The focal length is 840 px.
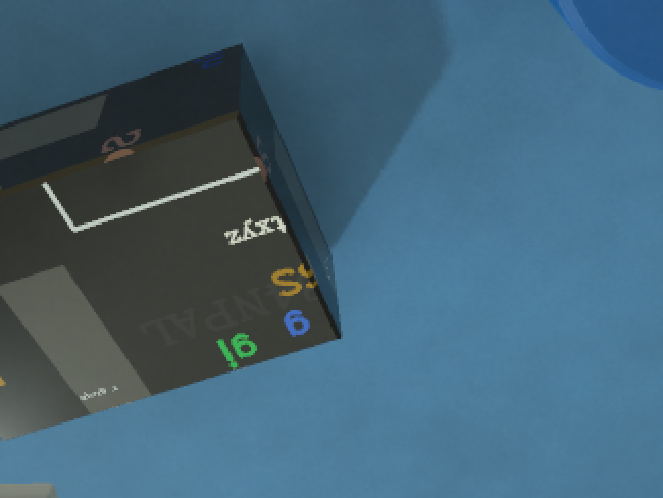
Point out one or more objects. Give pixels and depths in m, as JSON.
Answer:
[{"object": "box", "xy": [103, 247], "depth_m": 0.137}]

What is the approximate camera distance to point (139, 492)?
0.215m

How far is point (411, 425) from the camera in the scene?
0.209m

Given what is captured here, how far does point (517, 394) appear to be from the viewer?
0.672 ft

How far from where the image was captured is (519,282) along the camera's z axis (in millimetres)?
184

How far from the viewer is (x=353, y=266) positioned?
0.583 ft

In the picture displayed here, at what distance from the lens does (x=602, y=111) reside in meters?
0.160

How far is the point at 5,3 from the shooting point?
14.0cm

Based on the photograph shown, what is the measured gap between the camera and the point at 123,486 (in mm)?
214
